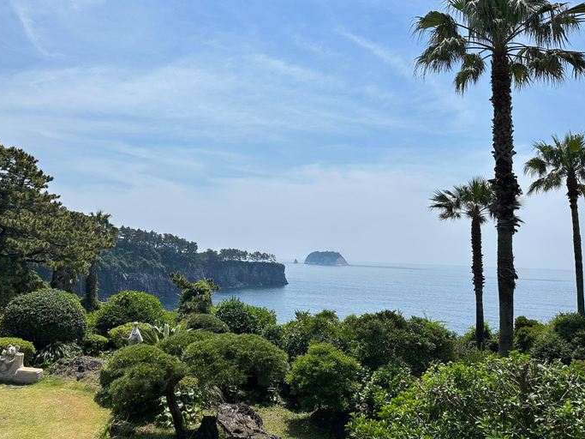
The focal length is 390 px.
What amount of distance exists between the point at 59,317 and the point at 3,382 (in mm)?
2606

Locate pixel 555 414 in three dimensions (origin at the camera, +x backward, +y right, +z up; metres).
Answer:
(-3.77, 2.52, -1.87)

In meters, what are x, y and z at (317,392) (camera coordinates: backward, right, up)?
(-9.75, 0.62, -4.36)

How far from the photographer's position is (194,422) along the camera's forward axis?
8.68 meters

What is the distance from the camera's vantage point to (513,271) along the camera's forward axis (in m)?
8.92

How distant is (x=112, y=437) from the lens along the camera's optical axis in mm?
7586

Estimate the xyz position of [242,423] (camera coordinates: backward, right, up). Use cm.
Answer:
(-790, -103, -419)

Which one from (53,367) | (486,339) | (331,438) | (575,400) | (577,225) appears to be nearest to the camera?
(575,400)

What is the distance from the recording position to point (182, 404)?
8.96 m

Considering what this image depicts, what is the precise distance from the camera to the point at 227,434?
7.54 metres

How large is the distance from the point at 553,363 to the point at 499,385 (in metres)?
1.01

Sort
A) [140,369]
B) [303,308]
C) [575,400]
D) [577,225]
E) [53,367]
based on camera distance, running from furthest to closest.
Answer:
1. [303,308]
2. [577,225]
3. [53,367]
4. [140,369]
5. [575,400]

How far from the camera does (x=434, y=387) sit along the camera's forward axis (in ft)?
15.9

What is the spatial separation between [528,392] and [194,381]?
703 cm

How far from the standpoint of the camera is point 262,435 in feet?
24.8

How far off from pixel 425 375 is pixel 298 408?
6.84 metres

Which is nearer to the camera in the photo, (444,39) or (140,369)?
(140,369)

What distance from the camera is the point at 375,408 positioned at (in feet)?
31.3

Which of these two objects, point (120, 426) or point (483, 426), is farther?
point (120, 426)

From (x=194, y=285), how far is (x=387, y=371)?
20151 mm

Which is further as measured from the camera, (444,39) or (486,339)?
(486,339)

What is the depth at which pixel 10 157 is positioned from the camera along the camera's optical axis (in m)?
22.2

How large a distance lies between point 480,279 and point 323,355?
12.6 meters
